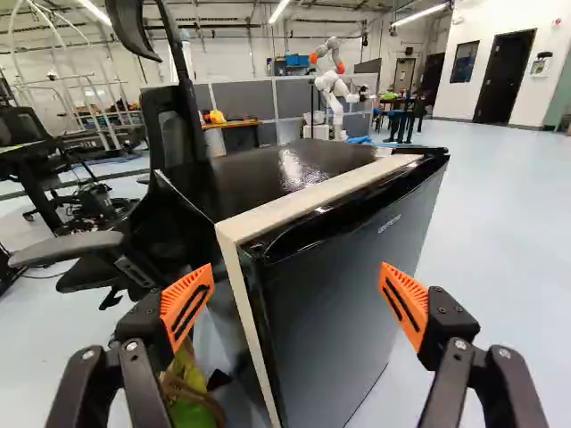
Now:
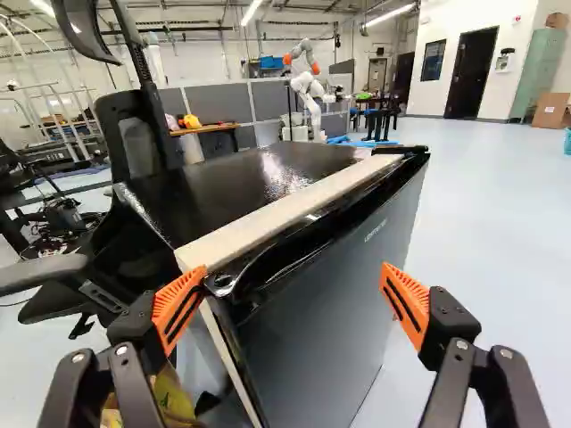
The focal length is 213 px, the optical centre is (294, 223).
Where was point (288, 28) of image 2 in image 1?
[315, 27]
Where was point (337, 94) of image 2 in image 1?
[361, 94]
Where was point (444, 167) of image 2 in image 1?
[467, 171]
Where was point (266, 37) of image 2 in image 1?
[293, 34]
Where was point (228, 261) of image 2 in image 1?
[260, 235]
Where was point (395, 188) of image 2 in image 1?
[411, 186]
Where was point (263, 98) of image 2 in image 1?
[287, 96]
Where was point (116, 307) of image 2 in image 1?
[145, 282]
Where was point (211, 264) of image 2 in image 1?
[246, 236]
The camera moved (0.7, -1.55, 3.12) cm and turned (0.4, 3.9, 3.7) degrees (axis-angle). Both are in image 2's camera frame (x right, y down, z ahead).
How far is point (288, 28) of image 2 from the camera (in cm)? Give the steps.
Match in image 1: (315, 27)
Lens distortion: small
Corrected for the turn = (315, 27) rotated by (-0.4, -3.9, -3.7) degrees = (288, 30)
Shift in y = 30 - 28 = 2 px, too small to triangulate
Depth: about 584.4 cm
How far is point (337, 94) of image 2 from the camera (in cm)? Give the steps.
Match in image 1: (361, 94)
Lens distortion: small
Corrected for the turn = (361, 94) rotated by (-0.4, -3.9, -3.7) degrees = (337, 95)
Shift in y = 95 - 94 = 1 px, too small to triangulate
Depth: about 259.4 cm
